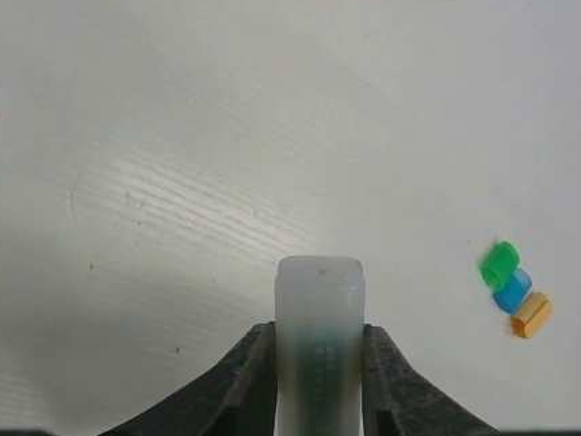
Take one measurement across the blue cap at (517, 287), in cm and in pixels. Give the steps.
Real size ≈ 3.5 cm
Edges: (499, 307), (528, 277)
Size in the image = √((528 - 499)² + (307 - 277)²) = 42 px
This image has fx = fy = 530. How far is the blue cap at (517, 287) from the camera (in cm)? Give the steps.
Distance = focal length · real size / size in the image = 530 · 3.5 / 42 = 44.2 cm
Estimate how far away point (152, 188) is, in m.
0.244
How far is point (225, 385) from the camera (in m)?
0.100
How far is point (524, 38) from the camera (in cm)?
40.1
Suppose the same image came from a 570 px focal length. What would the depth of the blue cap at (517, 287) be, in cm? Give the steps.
Distance = focal length · real size / size in the image = 570 · 3.5 / 42 = 47.5 cm
